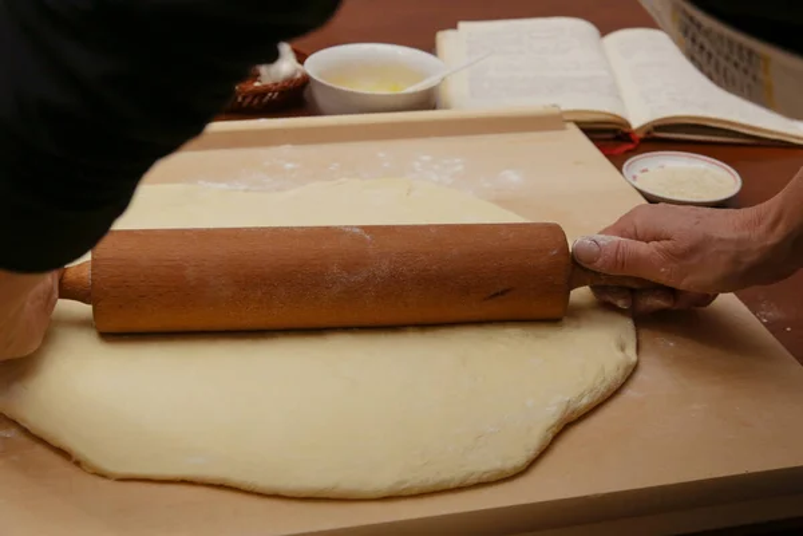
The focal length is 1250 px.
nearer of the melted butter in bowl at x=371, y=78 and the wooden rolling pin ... wooden rolling pin
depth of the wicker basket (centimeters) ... 105
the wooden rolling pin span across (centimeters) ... 6
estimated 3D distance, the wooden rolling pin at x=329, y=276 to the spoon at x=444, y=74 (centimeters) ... 34
